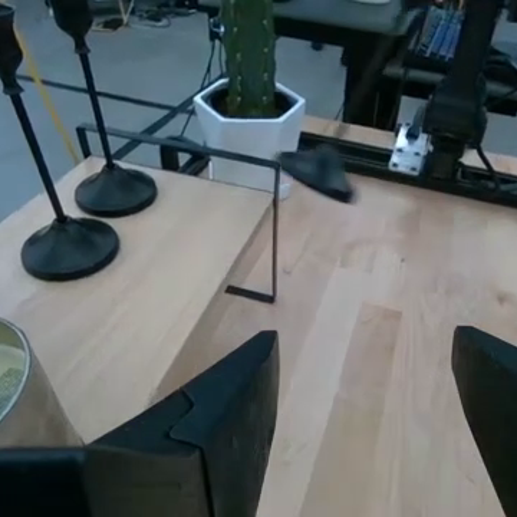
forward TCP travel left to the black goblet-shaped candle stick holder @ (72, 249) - 22.4 centimetres.
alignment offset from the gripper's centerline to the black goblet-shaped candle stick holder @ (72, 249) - Left by 19.2 centimetres; down by 5.0 centimetres.
